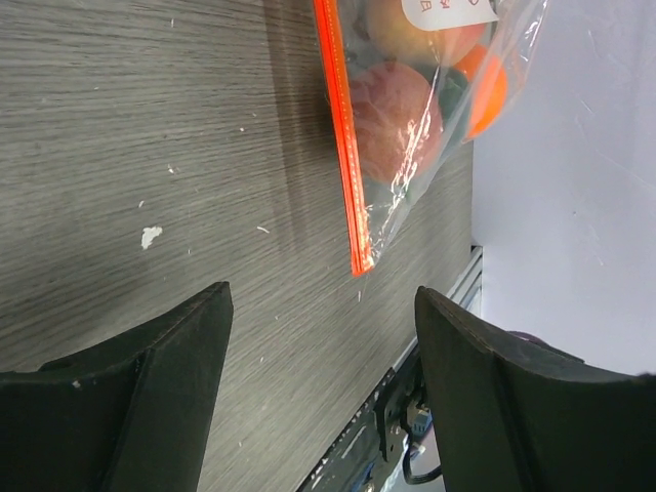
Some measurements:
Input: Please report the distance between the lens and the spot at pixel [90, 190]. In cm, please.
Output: Relative to the camera, the spot at pixel [90, 190] sits at a depth of 13.4 centimeters.
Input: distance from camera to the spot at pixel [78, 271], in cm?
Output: The range from the camera to the spot at pixel [78, 271] is 13.3 centimeters.
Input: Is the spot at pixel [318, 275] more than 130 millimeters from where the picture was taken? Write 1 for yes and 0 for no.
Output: 1
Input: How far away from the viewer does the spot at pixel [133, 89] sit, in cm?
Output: Seen from the camera, the spot at pixel [133, 89] lies at a depth of 14.3 centimeters.
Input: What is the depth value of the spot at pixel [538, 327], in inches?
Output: The camera sees the spot at pixel [538, 327] at a depth of 26.4 inches.
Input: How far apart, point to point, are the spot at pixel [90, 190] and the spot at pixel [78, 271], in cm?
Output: As the crow flies, the spot at pixel [90, 190] to the spot at pixel [78, 271] is 2.7 centimeters.
